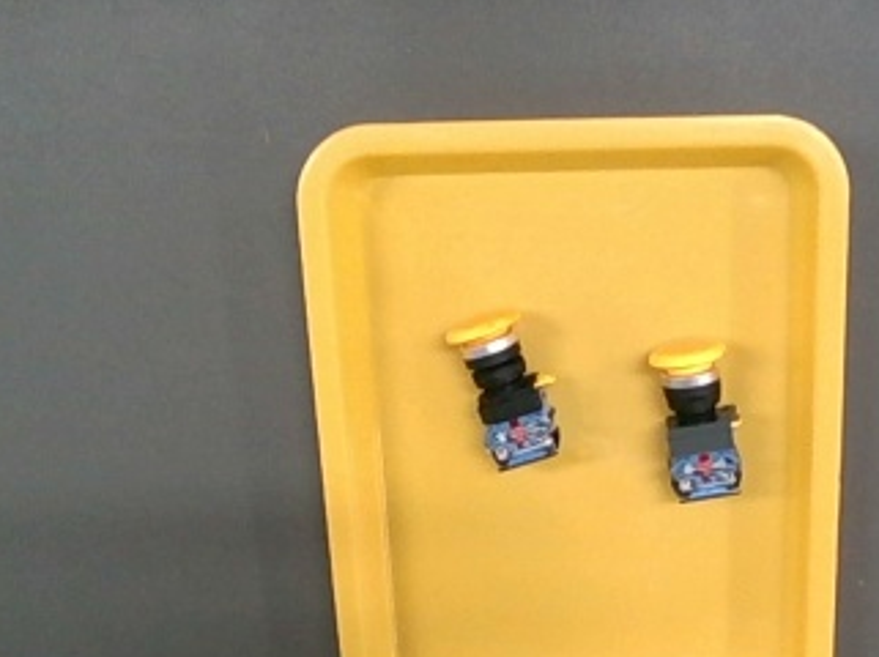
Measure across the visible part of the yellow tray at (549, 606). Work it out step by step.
Real size ~ 26.5 cm
Edge pixels: (321, 435), (839, 435)
Apparent size = 839 - 321 = 518 px
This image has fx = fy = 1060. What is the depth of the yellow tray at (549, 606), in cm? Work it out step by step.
Depth = focal length * real size / apparent size = 1060 * 26.5 / 518 = 54.2 cm
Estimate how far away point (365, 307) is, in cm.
54.9
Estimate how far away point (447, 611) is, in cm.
59.5
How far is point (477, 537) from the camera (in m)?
0.583
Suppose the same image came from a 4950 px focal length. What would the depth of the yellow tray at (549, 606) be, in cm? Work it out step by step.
Depth = focal length * real size / apparent size = 4950 * 26.5 / 518 = 253.2 cm
